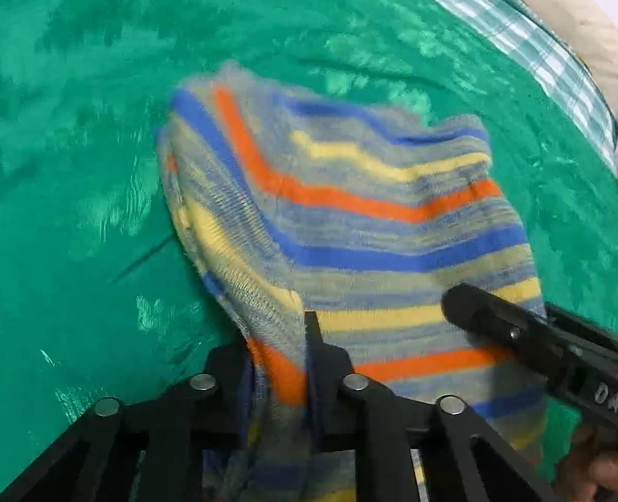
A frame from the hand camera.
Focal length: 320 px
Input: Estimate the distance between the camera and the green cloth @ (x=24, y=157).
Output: Depth: 0.102 m.
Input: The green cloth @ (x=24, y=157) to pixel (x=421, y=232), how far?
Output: Close to 0.201 m.
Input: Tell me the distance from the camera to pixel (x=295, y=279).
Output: The camera is 0.113 m from pixel (x=295, y=279).
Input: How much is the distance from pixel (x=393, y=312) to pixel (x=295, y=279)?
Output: That's roughly 0.043 m.
